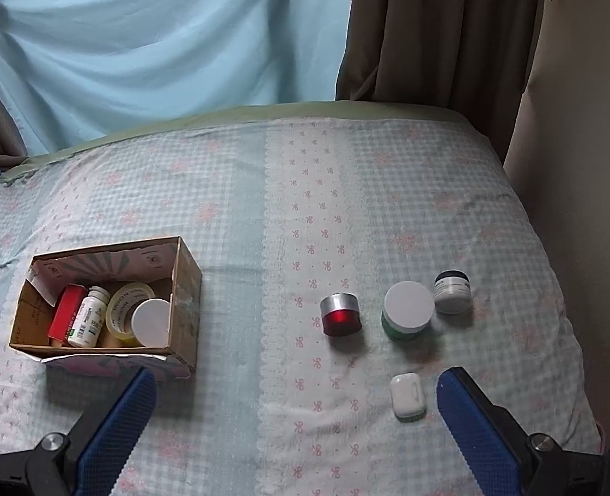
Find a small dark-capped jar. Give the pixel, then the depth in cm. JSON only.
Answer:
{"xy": [453, 292], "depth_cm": 42.1}

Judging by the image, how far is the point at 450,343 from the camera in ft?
1.397

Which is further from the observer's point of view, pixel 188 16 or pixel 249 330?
pixel 188 16

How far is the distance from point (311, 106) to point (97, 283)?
615mm

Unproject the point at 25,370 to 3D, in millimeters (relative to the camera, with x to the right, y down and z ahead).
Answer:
(-515, 213, 422)

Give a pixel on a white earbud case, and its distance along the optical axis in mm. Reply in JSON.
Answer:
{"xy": [408, 396], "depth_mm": 379}

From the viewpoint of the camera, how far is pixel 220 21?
0.770 m

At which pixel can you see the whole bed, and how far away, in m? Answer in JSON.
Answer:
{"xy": [239, 448], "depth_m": 0.367}

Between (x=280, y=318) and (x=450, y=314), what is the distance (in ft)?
0.817

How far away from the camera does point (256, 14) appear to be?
76.3 cm

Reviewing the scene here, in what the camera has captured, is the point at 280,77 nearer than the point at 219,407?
No

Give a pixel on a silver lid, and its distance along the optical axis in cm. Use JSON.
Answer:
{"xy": [339, 302], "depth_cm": 43.1}

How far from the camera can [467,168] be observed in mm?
623

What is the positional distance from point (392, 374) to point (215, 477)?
0.272 meters

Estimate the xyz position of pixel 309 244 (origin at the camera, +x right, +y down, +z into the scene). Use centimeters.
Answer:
(0.7, -0.6, 53.8)

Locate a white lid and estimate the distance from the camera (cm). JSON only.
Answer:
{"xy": [407, 312], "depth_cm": 40.9}

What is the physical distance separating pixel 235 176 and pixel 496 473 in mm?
642

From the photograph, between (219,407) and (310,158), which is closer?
(219,407)

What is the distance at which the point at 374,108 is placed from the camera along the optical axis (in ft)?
2.479

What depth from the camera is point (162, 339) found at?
0.397 metres

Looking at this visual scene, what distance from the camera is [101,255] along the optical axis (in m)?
0.455

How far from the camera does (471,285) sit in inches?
18.48
